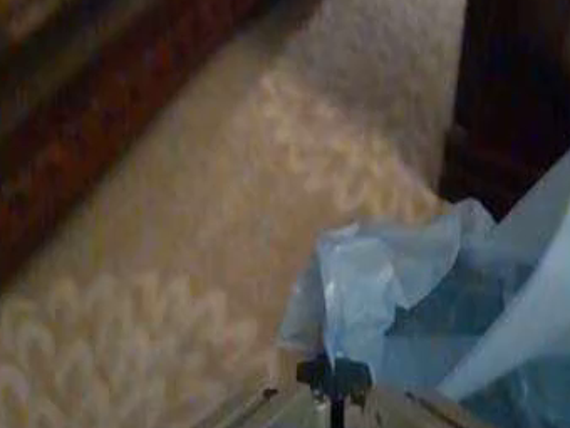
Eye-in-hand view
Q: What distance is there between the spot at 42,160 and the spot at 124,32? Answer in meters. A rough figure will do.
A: They're about 0.15m apart.
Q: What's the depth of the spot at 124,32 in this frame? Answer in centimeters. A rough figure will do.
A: Somewhere near 63cm.
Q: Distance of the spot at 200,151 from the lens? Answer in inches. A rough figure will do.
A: Depth: 30in.
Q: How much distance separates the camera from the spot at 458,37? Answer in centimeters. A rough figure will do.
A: Its depth is about 86cm.
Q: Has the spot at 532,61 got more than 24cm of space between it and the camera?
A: Yes.
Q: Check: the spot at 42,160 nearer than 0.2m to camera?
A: No.
